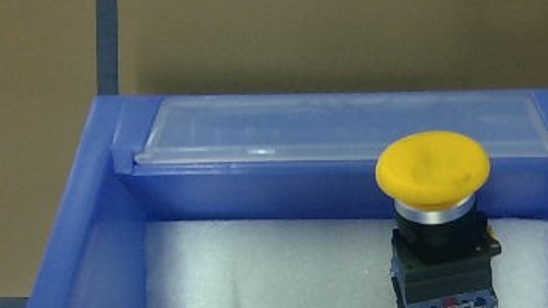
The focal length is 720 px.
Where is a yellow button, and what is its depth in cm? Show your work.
Pixel: (429, 170)
Edge pixels: (376, 171), (488, 171)
Size in pixels = 488 - 376 = 112 px
Physical size ≈ 3.7 cm
Depth = focal length × physical size / size in pixels = 720 × 3.7 / 112 = 23.8 cm
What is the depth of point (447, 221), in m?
0.246
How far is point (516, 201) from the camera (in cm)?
29.6
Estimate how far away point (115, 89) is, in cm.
33.3
